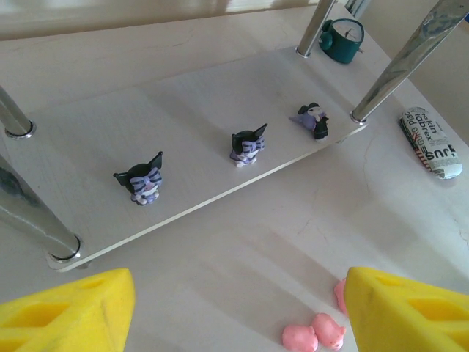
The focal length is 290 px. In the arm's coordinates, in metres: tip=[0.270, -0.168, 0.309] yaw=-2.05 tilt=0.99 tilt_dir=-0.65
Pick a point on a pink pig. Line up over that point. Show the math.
Pink pig: at (298, 339)
Where the gripper would land: (180, 325)
Error right in the picture ≈ 0.138 m
Error up in the picture ≈ -0.015 m
Picture right, in the arm's axes = (cos(yaw), sin(yaw)) = (cos(-2.05), sin(-2.05)) = (-0.461, -0.887)
Picture up, in the arm's axes = (-sin(yaw), cos(yaw)) = (0.887, -0.461)
Move = error right * picture right + error up * picture up = 0.138 * (-0.461, -0.887) + (-0.015) * (0.887, -0.461) = (-0.077, -0.115) m
Target = tip + move = (0.270, -0.168) + (-0.077, -0.115) = (0.193, -0.283) m
Distance to move = sqrt((-0.077)^2 + (-0.115)^2) = 0.138 m
Lined up to begin with (within 0.02 m)? 0.138 >= 0.02, so no
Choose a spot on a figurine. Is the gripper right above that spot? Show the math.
Figurine: at (142, 180)
Where the gripper would land: (180, 325)
Error right in the picture ≈ -0.056 m
Error up in the picture ≈ 0.124 m
Picture right, in the arm's axes = (cos(yaw), sin(yaw)) = (cos(-2.05), sin(-2.05)) = (-0.461, -0.887)
Picture up, in the arm's axes = (-sin(yaw), cos(yaw)) = (0.887, -0.461)
Move = error right * picture right + error up * picture up = -0.056 * (-0.461, -0.887) + 0.124 * (0.887, -0.461) = (0.136, -0.007) m
Target = tip + move = (0.270, -0.168) + (0.136, -0.007) = (0.406, -0.175) m
Distance to move = sqrt(0.136^2 + (-0.007)^2) = 0.136 m
Lined up (within 0.02 m)? 0.136 >= 0.02, so no
